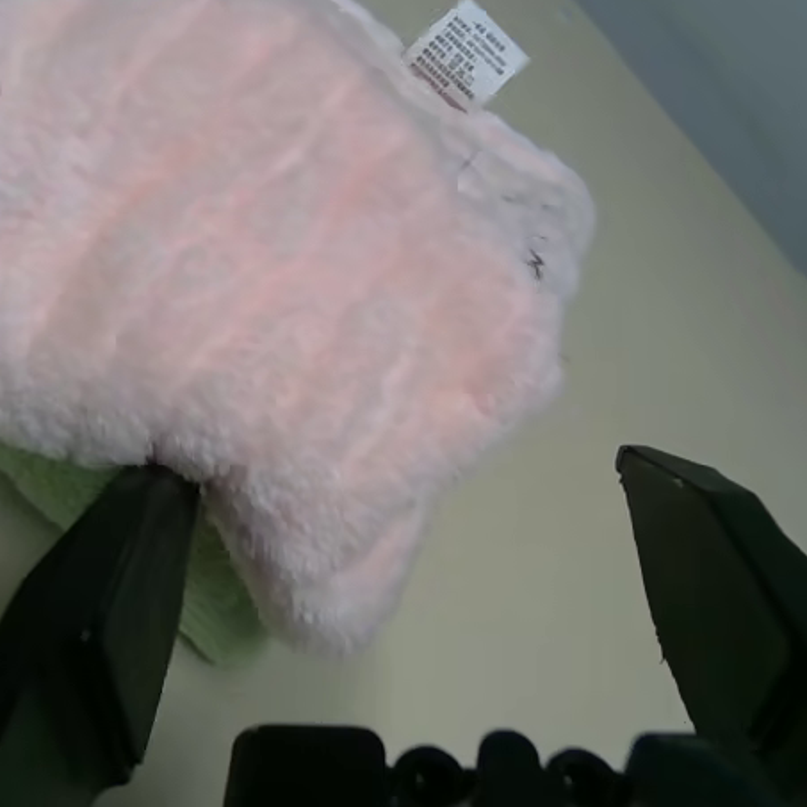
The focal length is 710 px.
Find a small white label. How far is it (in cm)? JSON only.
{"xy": [464, 54], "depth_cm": 19.8}
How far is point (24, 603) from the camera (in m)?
0.08
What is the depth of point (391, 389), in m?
0.12
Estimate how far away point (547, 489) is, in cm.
31.8
